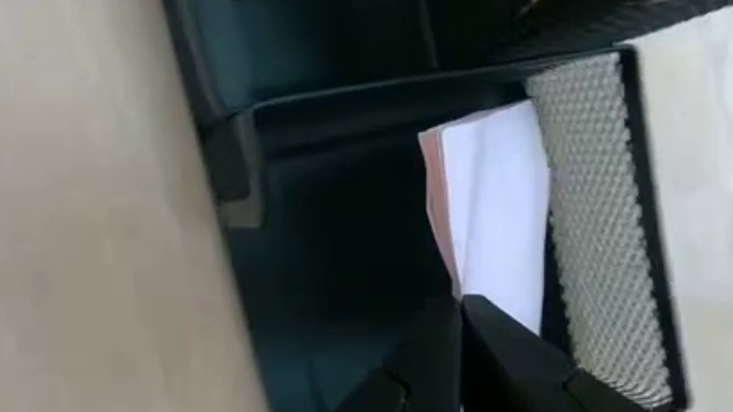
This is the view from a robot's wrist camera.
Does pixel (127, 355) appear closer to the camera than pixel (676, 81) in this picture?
Yep.
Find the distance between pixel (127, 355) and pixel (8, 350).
2.5 cm.
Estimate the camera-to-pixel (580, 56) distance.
14.6 cm.
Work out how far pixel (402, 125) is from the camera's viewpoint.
16.9 cm.
